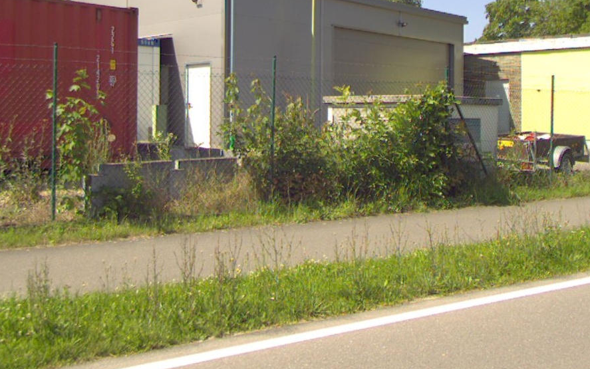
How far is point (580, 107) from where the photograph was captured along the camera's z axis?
2328 centimetres

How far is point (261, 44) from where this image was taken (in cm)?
1708

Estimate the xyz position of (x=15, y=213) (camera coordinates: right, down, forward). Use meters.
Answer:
(-3.27, 0.33, 7.54)

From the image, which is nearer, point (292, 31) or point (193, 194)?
point (193, 194)

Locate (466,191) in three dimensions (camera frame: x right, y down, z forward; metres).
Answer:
(2.75, 0.10, 10.87)

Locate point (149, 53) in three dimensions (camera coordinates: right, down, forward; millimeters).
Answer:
(-3872, -3347, 17023)

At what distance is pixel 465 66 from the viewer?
26.0m

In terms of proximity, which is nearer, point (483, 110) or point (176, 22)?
point (483, 110)

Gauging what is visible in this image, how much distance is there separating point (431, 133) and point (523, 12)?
67.8m

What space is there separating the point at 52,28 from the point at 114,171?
316 centimetres

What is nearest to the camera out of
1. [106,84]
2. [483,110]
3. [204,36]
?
[106,84]

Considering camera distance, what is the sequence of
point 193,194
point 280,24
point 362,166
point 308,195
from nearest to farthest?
point 193,194 < point 308,195 < point 362,166 < point 280,24

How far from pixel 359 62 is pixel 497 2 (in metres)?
57.0

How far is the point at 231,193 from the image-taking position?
898cm

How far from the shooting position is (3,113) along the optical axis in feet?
30.6

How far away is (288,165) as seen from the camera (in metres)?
9.22

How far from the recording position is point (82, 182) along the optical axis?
7.78m

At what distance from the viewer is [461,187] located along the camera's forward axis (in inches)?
429

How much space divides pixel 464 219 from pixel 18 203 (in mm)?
5795

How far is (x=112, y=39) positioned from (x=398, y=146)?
4968mm

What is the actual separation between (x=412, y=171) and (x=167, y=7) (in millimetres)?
9849

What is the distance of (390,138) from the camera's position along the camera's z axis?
10.8 meters

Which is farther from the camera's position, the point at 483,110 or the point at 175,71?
the point at 175,71
